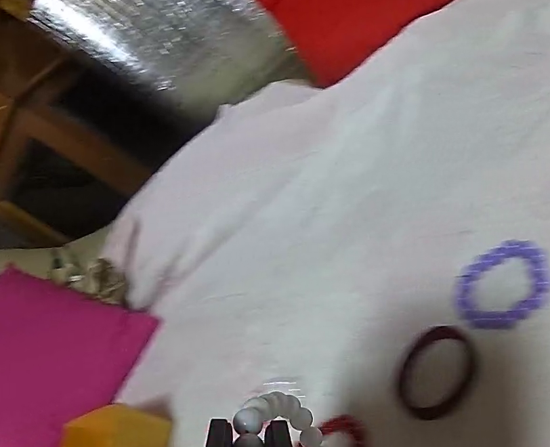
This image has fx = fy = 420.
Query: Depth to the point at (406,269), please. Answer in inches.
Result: 10.9 in
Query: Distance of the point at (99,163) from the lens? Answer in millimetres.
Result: 917 mm
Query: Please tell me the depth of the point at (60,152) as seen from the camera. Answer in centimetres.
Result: 88.9 cm
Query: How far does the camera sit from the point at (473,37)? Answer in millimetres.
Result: 397 mm
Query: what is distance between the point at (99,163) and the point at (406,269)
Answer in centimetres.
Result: 83.0 cm
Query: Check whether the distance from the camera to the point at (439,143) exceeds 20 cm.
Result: yes
